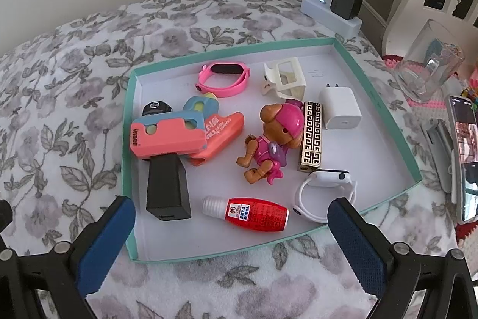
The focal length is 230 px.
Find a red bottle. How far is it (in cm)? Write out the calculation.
Position in the image: (252, 212)
Opposite edges: (242, 228), (247, 197)
Apparent size = sqrt((247 - 242)**2 + (228 - 197)**2) = 31 px
Real size ~ 2.7 cm
Depth = focal length * real size / apparent size = 230 * 2.7 / 31 = 20.0 cm
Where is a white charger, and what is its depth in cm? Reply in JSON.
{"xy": [341, 107], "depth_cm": 23.4}
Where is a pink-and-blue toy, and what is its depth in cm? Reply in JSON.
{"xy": [169, 137], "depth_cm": 20.3}
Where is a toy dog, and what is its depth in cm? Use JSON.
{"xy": [272, 141], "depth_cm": 21.5}
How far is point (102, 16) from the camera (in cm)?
45.2
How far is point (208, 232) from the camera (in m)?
0.199
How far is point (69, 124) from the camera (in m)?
0.281
